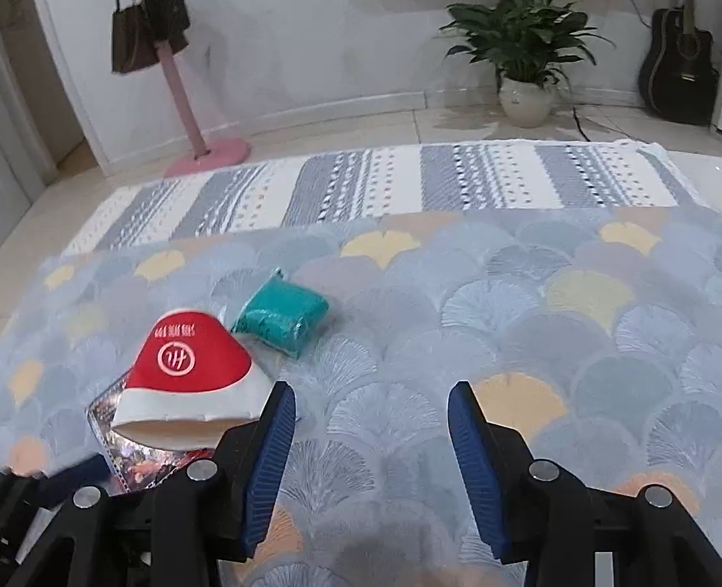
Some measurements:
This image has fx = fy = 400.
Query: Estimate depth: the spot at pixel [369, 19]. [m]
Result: Along the camera's viewing axis, the spot at pixel [369, 19] is 1.230 meters out.
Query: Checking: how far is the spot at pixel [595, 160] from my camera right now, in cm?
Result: From the lens, the spot at pixel [595, 160] is about 34.9 centimeters away.
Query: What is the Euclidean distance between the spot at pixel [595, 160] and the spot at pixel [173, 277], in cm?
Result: The spot at pixel [595, 160] and the spot at pixel [173, 277] sit about 42.0 centimeters from each other.
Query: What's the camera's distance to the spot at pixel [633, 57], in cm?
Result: Along the camera's viewing axis, the spot at pixel [633, 57] is 118.4 centimeters out.
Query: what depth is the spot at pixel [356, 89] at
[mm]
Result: The camera is separated from the spot at pixel [356, 89] by 1435 millimeters.
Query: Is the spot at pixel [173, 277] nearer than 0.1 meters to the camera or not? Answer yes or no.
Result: no
